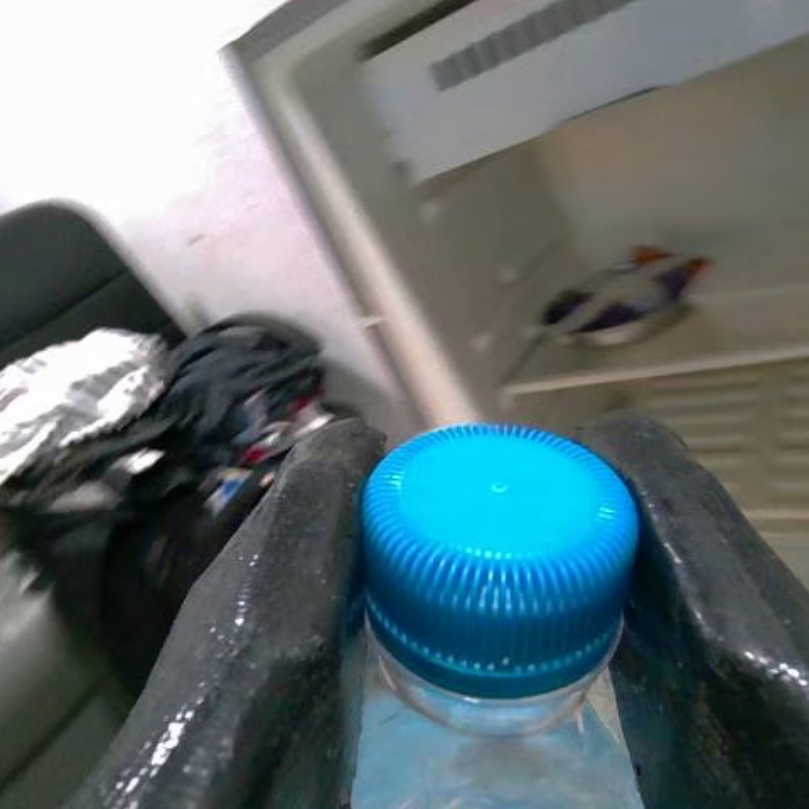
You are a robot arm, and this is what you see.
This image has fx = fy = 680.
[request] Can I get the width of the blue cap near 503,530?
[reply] 2.7 centimeters.
